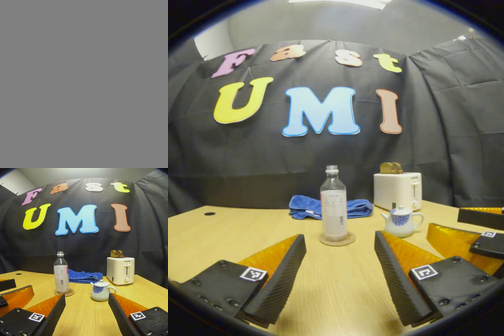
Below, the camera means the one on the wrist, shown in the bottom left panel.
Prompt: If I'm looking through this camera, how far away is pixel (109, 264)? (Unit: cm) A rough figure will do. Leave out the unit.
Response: 53

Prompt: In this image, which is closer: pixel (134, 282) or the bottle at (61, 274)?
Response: bottle at (61, 274)

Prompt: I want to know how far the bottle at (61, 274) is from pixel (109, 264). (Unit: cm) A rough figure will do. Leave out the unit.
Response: 32

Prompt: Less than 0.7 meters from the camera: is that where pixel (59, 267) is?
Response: Yes.

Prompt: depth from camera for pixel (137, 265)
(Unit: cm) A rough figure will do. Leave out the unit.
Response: 62

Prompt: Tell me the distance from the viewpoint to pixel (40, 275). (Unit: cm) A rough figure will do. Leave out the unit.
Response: 62

